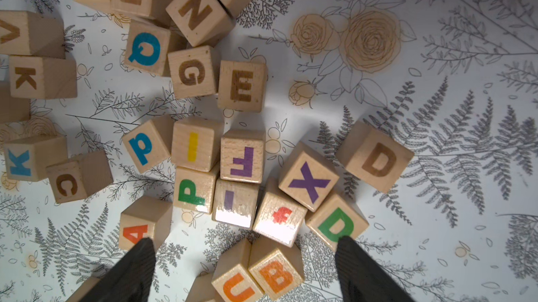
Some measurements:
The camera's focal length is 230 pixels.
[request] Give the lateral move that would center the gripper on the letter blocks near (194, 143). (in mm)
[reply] 34 millimeters to the left
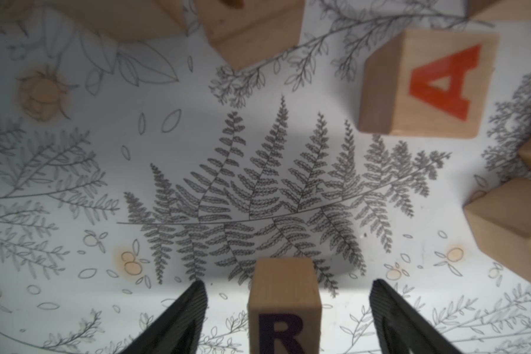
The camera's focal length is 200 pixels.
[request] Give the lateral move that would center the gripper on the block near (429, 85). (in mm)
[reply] 44 millimeters to the right
